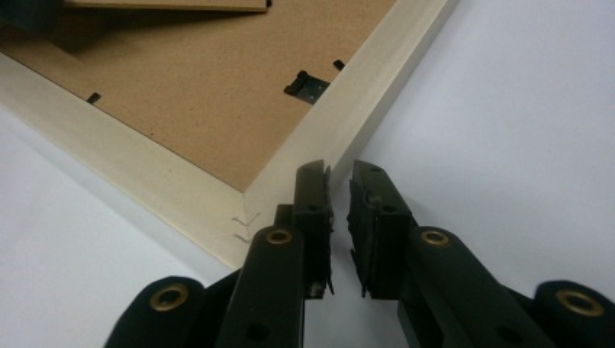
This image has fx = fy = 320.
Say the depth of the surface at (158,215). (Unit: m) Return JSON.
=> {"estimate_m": 0.098}
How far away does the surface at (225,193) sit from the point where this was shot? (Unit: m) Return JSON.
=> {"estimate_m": 0.103}
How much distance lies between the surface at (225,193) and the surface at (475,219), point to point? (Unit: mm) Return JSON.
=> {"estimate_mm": 92}
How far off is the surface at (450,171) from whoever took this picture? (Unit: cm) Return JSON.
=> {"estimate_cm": 12.9}
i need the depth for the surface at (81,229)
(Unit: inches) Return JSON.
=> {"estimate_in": 5.2}
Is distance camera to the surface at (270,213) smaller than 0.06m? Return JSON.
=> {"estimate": false}
